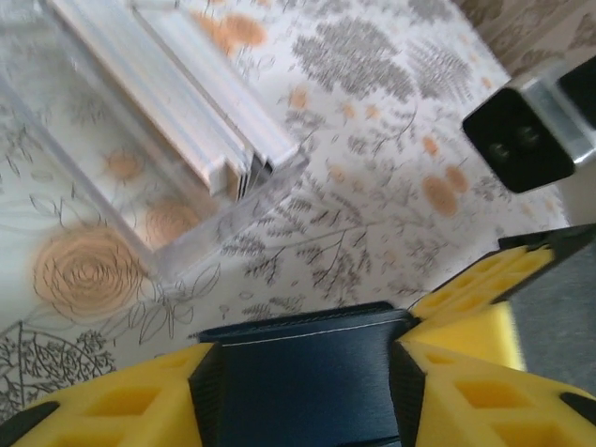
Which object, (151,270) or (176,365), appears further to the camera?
(151,270)

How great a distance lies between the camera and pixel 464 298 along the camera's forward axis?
0.126 meters

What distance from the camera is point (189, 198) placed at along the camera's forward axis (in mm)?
189

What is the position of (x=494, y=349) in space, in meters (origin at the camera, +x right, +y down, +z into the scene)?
(0.055, 0.036, 0.102)

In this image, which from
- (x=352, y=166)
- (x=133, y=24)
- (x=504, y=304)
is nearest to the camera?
(x=504, y=304)

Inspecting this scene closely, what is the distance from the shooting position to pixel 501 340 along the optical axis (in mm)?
101

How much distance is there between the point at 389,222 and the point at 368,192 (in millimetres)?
26

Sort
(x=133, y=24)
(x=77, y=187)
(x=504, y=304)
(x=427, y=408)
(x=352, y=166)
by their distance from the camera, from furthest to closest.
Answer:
1. (x=352, y=166)
2. (x=77, y=187)
3. (x=133, y=24)
4. (x=504, y=304)
5. (x=427, y=408)

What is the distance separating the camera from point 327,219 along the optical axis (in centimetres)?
23.1

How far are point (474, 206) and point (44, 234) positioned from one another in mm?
319

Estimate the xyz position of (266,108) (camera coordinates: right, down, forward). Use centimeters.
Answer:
(-1.4, -5.1, 16.3)

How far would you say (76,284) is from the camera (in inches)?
5.81

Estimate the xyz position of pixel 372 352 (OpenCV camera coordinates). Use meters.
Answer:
(0.024, 0.042, 0.117)

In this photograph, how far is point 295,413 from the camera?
11.6 centimetres

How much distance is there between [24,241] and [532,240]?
20.8cm

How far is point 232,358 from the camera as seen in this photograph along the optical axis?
0.116 metres

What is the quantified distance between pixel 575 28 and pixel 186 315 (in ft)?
2.096

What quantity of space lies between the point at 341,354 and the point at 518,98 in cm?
11.1

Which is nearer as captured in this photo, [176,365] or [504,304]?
[176,365]

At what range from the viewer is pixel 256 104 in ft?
0.530

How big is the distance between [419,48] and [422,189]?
213 millimetres

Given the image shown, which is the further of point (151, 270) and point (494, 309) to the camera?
point (151, 270)

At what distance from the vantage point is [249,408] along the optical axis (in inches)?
4.57
